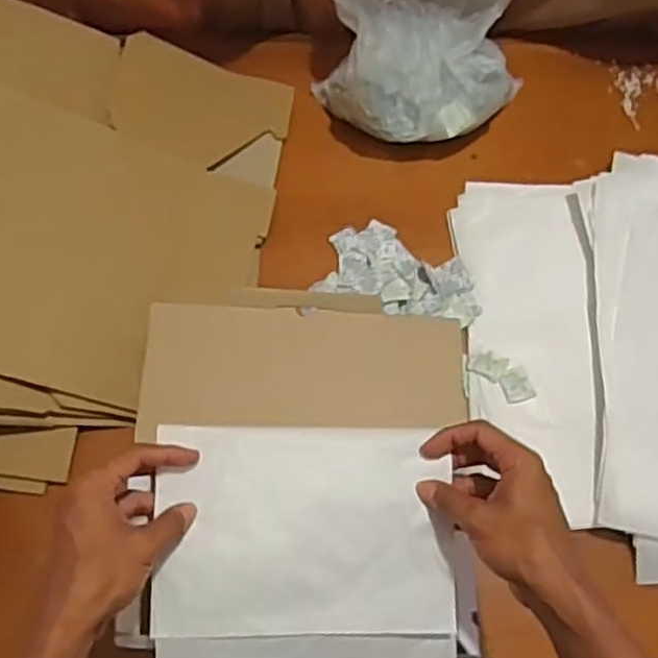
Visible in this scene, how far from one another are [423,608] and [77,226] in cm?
48.0

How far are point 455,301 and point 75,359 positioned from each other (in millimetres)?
381

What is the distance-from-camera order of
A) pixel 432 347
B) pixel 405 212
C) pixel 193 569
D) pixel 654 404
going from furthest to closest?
pixel 405 212 > pixel 654 404 > pixel 432 347 > pixel 193 569

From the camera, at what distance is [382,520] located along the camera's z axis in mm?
521

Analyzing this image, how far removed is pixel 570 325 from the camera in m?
0.760

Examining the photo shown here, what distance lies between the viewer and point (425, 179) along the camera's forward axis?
32.31 inches

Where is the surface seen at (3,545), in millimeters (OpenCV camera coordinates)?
(-314, 210, 678)

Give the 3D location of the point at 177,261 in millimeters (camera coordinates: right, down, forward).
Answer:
(-156, -66, 751)

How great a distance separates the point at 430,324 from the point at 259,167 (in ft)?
0.927

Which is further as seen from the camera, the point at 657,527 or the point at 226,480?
the point at 657,527

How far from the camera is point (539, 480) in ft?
1.591

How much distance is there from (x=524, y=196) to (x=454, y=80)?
0.465ft

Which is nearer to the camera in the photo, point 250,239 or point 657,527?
point 657,527

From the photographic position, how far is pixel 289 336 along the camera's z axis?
2.181 feet

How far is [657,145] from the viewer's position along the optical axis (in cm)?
84.8

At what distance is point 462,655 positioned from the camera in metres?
0.542

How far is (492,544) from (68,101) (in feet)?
1.951

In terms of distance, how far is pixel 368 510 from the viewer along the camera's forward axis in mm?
521

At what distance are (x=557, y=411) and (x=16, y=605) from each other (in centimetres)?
56.2

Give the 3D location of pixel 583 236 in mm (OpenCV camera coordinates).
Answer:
(264, -93, 783)

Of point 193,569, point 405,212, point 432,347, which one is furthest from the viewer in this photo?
point 405,212

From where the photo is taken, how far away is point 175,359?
0.643 metres
